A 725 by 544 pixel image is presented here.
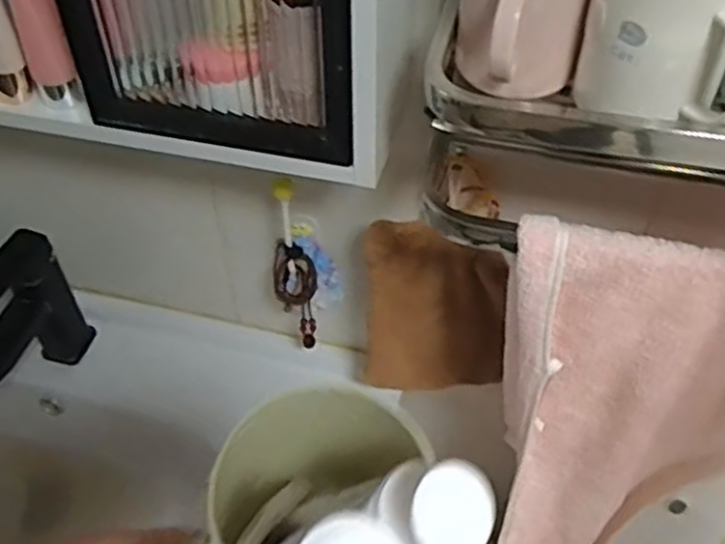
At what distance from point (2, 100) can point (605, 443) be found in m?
0.539

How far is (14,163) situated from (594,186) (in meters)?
0.576

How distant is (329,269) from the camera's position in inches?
29.06

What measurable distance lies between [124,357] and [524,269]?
562 mm

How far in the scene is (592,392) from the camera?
564 millimetres

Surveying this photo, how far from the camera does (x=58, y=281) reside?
79.4cm

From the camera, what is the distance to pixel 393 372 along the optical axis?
2.517 ft

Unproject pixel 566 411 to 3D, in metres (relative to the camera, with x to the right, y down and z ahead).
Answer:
(0.155, 0.105, 0.580)

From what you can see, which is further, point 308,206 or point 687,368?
point 308,206

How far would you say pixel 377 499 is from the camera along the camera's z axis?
0.261 metres

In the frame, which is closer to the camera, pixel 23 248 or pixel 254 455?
pixel 254 455

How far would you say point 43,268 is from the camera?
2.543ft

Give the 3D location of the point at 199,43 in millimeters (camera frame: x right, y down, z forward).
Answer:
(-110, -154, 490)

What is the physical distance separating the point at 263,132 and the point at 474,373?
346 millimetres

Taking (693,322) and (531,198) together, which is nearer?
(693,322)

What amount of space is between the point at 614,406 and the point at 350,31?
334 millimetres

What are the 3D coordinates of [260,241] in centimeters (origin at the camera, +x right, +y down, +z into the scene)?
(-10.5, -3.3, 76.1)

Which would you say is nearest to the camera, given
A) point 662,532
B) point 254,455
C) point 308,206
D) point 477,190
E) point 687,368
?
point 254,455

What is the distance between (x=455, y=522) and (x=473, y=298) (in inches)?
17.05

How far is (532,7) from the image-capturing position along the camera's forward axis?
0.430m

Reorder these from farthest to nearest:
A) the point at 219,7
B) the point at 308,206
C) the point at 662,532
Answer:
the point at 662,532, the point at 308,206, the point at 219,7

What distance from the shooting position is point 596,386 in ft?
1.832

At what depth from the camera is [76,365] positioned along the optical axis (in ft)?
2.841
